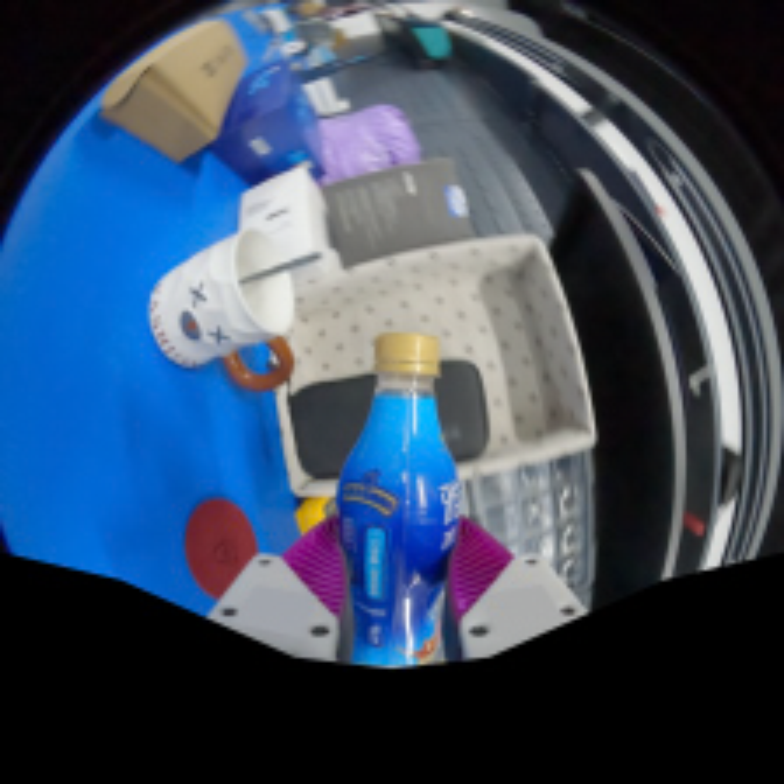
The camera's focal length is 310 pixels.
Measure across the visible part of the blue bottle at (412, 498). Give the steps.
True size ≈ 4.6 cm
Edge pixels: (337, 498), (460, 498)
Size in pixels = 460 − 337 = 123 px
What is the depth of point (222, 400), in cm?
24.6
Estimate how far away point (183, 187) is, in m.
0.190
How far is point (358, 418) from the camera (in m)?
0.326
